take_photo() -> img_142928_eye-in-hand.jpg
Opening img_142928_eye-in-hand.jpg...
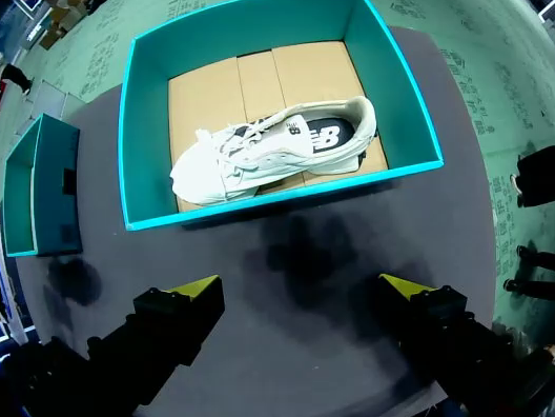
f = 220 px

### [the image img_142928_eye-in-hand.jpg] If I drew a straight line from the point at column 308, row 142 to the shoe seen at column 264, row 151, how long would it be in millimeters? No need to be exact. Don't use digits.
fifty-two millimetres

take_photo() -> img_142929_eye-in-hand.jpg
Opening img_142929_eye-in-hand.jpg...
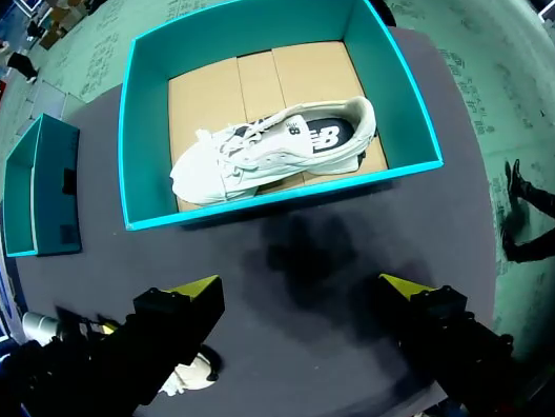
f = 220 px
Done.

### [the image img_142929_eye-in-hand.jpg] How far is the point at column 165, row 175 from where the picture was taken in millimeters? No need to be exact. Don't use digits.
three hundred twenty-three millimetres

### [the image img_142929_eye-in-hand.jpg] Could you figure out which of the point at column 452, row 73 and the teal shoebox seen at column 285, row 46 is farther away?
the point at column 452, row 73

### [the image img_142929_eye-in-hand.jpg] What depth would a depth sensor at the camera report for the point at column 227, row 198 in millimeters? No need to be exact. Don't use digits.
two hundred ninety millimetres

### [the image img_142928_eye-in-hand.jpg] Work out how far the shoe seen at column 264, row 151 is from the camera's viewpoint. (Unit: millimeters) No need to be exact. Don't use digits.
two hundred forty-nine millimetres

